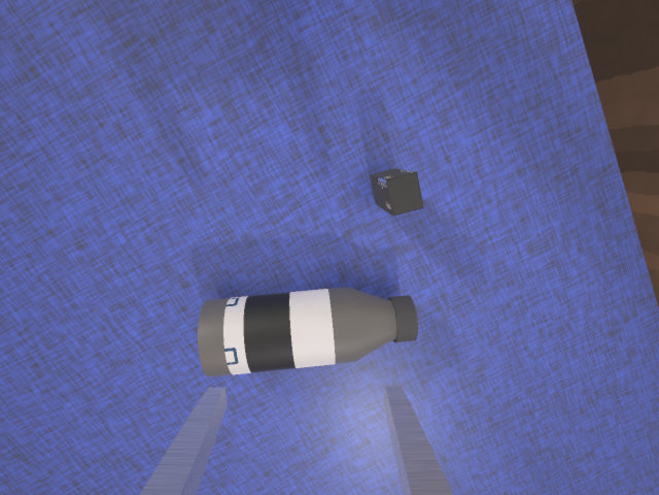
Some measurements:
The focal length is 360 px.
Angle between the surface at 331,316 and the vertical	50 deg
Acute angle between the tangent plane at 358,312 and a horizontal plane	47 deg
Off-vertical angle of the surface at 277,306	26 deg
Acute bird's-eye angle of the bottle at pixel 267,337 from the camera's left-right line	4 deg
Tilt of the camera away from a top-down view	15 deg
